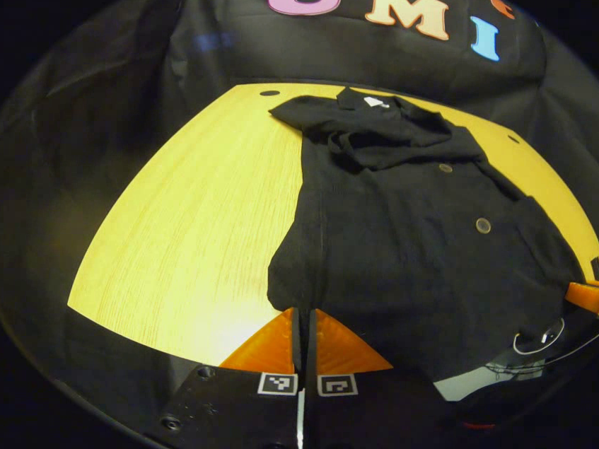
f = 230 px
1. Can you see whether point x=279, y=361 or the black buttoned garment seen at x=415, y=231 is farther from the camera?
black buttoned garment seen at x=415, y=231
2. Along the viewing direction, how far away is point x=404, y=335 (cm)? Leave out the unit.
12.7
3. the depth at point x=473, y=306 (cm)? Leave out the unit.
13.3
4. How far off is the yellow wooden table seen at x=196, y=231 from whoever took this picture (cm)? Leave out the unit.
19.9
